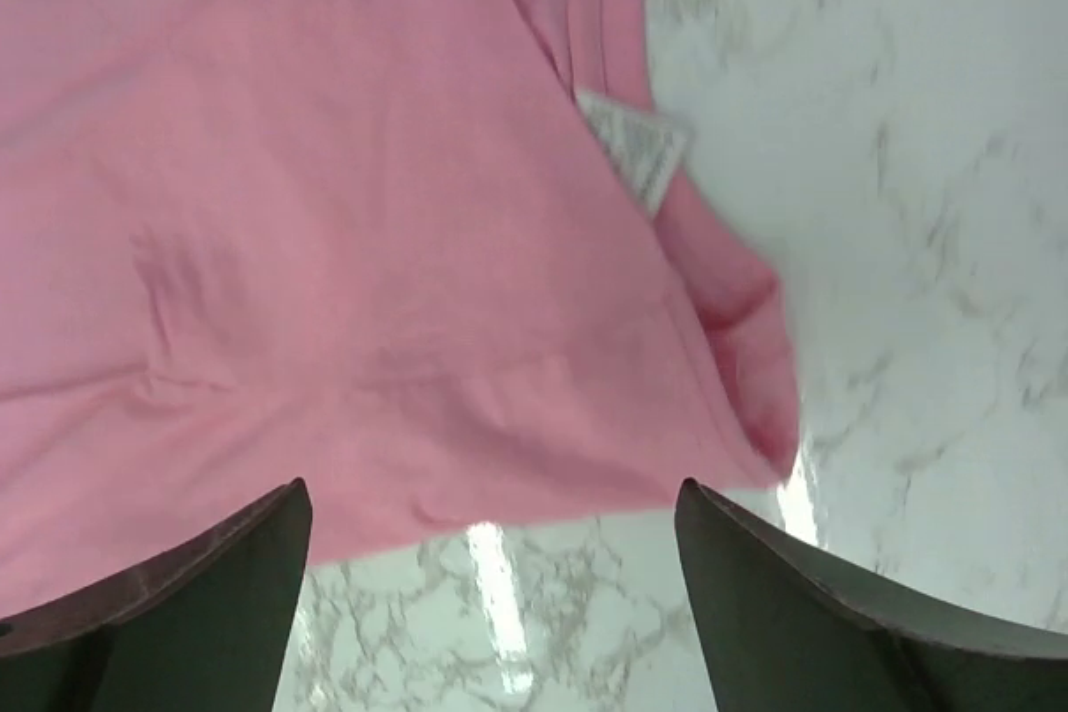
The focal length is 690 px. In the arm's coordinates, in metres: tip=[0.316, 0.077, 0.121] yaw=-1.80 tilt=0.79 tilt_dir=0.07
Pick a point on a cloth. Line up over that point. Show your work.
Cloth: pixel (274, 230)
Spot straight below the gripper: (579, 427)
Offset right in the picture ≈ -0.123 m
Offset up in the picture ≈ 0.076 m
Picture right, in the arm's axes = (cos(yaw), sin(yaw)) = (cos(-1.80), sin(-1.80)) = (-0.227, -0.974)
Picture up, in the arm's axes = (-sin(yaw), cos(yaw)) = (0.974, -0.227)
Move = offset right * picture right + offset up * picture up = -0.123 * (-0.227, -0.974) + 0.076 * (0.974, -0.227) = (0.102, 0.103) m
Target = tip + move = (0.316, 0.077) + (0.102, 0.103) = (0.418, 0.180) m
Length of the move = sqrt(0.102^2 + 0.103^2) = 0.145 m
Lined up already (within 0.02 m)? 0.145 >= 0.02, so no
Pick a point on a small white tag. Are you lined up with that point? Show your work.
Small white tag: pixel (641, 145)
Spot straight below the gripper: (579, 427)
Offset right in the picture ≈ 0.021 m
Offset up in the picture ≈ 0.098 m
Picture right, in the arm's axes = (cos(yaw), sin(yaw)) = (cos(-1.80), sin(-1.80)) = (-0.227, -0.974)
Picture up, in the arm's axes = (-sin(yaw), cos(yaw)) = (0.974, -0.227)
Move = offset right * picture right + offset up * picture up = 0.021 * (-0.227, -0.974) + 0.098 * (0.974, -0.227) = (0.091, -0.043) m
Target = tip + move = (0.316, 0.077) + (0.091, -0.043) = (0.407, 0.034) m
Length of the move = sqrt(0.091^2 + (-0.043)^2) = 0.101 m
Lined up (within 0.02 m)? 0.101 >= 0.02, so no
